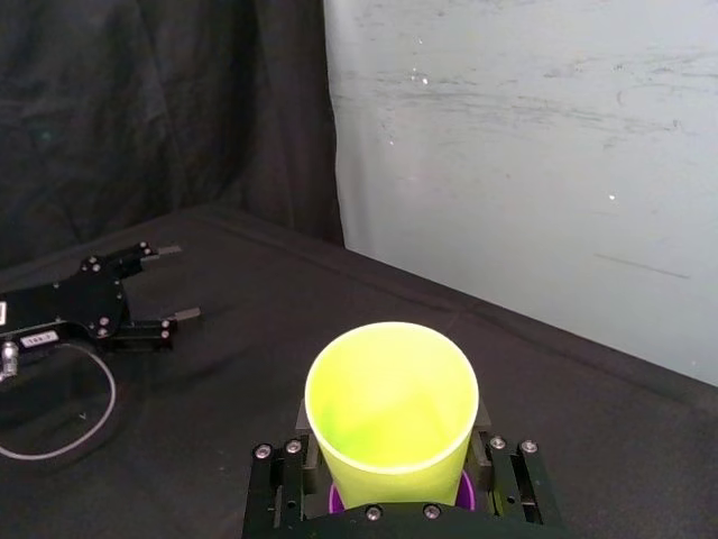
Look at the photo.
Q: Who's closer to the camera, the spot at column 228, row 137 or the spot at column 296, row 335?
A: The spot at column 296, row 335.
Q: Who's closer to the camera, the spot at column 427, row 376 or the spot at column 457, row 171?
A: The spot at column 427, row 376.
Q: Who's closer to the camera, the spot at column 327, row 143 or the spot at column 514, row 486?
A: The spot at column 514, row 486.
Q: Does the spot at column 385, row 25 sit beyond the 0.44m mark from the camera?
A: Yes.
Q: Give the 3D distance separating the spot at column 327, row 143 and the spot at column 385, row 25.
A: Approximately 0.220m.
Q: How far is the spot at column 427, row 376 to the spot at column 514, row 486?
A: Approximately 0.048m.
